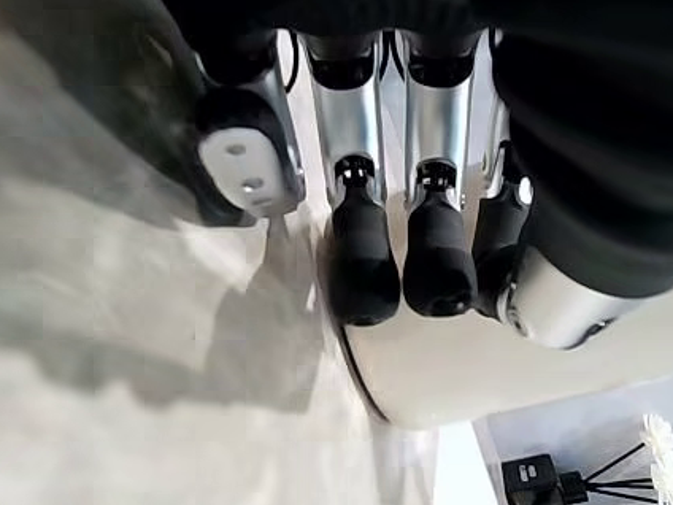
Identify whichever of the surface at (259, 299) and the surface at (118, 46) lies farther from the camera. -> The surface at (259, 299)
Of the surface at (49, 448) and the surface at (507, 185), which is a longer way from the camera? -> The surface at (507, 185)
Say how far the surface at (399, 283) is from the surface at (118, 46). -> Approx. 7.9 centimetres
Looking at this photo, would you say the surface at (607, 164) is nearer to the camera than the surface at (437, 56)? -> Yes
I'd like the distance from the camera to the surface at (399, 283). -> Approx. 13.0 centimetres
